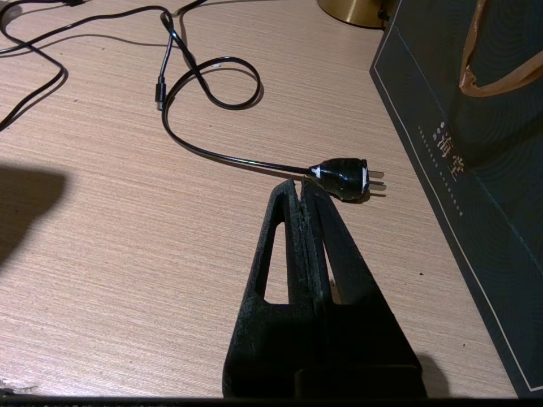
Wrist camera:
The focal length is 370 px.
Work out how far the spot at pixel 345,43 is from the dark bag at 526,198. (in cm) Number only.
26.5
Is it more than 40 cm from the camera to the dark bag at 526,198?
No
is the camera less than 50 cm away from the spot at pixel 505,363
Yes
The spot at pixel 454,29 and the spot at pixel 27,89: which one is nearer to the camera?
spot at pixel 454,29
